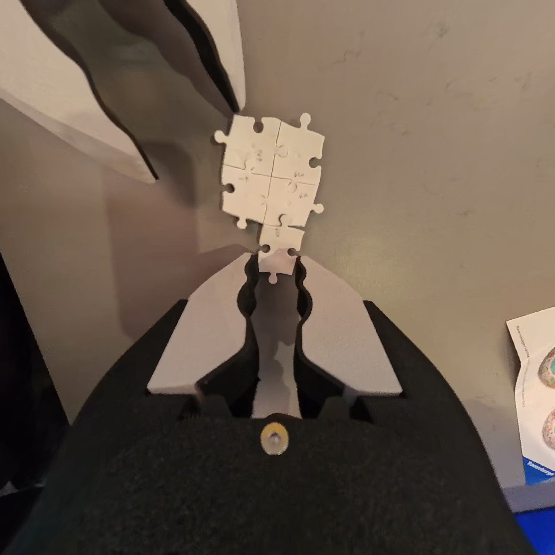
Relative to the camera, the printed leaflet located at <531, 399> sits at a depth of 17.4cm.
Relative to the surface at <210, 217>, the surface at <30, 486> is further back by 7.4cm.
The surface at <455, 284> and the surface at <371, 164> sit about 9.8cm from each other.
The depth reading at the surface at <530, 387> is 17.2cm.
